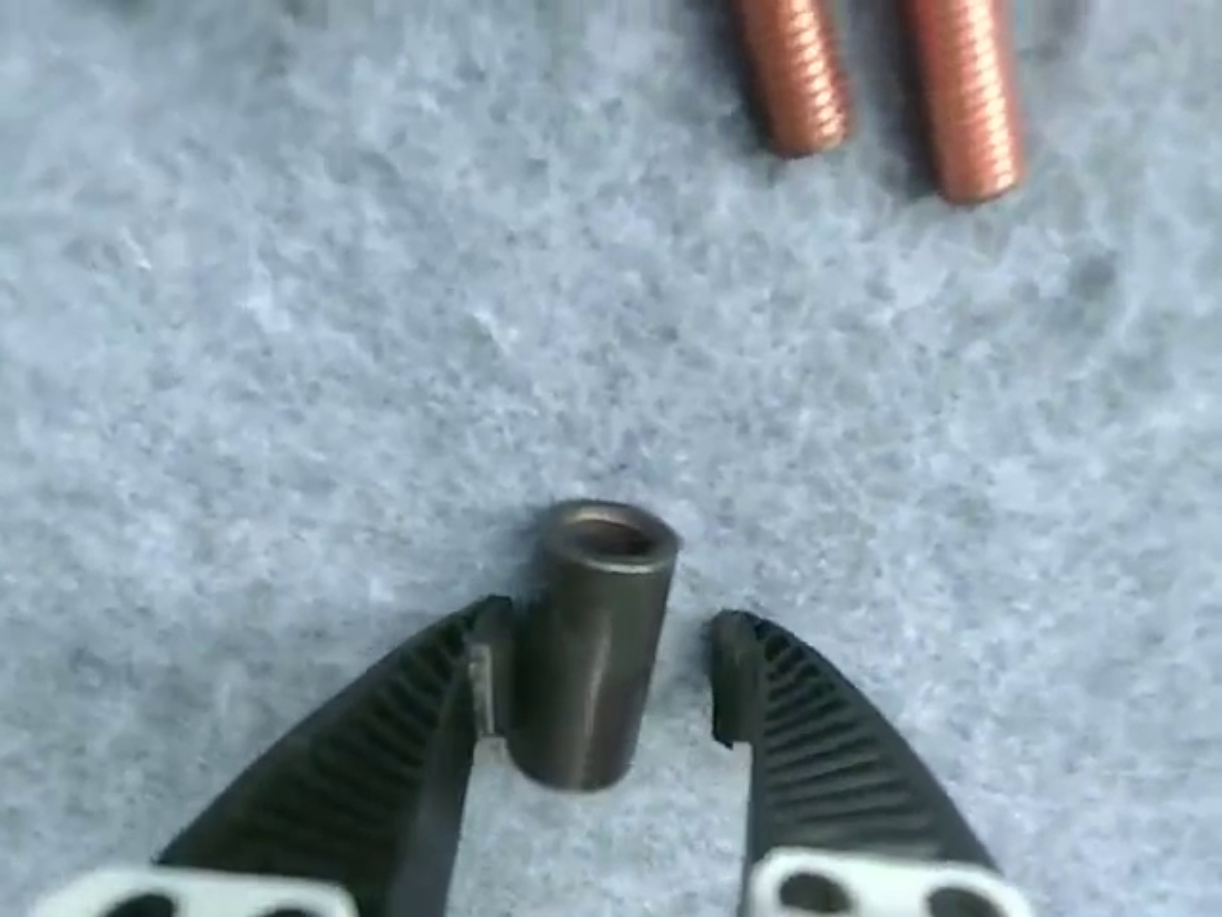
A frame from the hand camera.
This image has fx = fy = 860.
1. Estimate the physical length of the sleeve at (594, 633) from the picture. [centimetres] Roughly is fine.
I make the sleeve at (594, 633) about 4 cm.
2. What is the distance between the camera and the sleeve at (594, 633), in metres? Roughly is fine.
The depth is 0.10 m.
